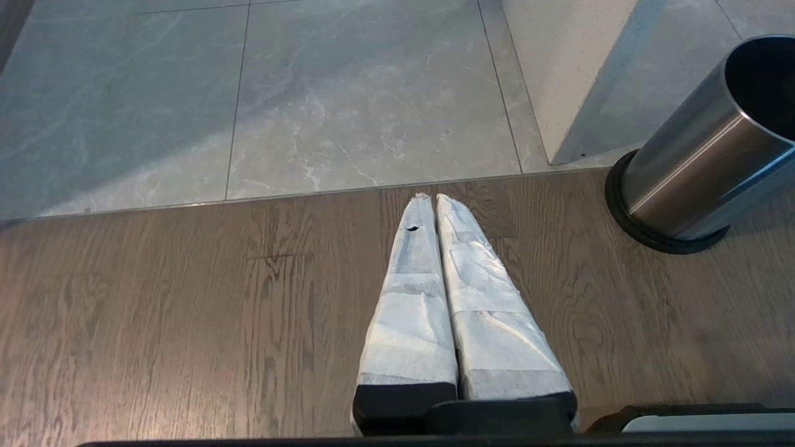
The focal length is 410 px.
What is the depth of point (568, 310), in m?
0.707
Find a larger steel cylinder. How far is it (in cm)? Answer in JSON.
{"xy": [710, 166], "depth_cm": 57.0}
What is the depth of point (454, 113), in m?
0.898
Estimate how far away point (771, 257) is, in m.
0.738
